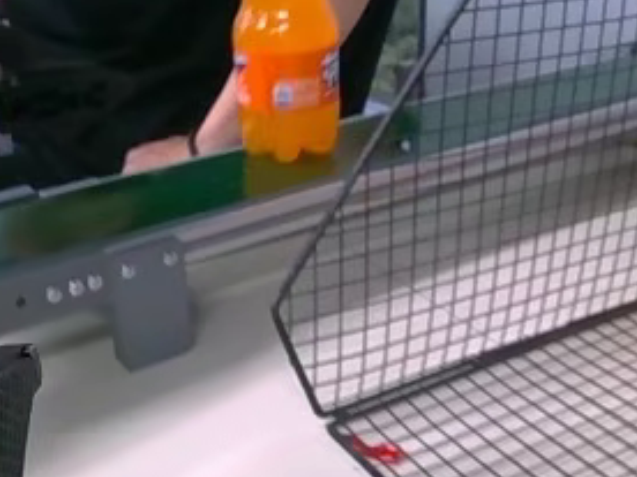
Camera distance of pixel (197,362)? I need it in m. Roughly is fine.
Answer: ~0.48 meters
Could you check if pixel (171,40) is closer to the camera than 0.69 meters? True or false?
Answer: false
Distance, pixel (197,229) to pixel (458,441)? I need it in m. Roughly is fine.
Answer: ~0.17 meters
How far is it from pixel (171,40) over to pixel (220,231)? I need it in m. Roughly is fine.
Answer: ~0.49 meters
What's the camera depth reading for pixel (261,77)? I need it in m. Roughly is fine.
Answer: ~0.54 meters
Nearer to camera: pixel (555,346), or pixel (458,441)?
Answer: pixel (458,441)
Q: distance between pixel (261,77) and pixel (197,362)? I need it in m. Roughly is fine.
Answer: ~0.17 meters
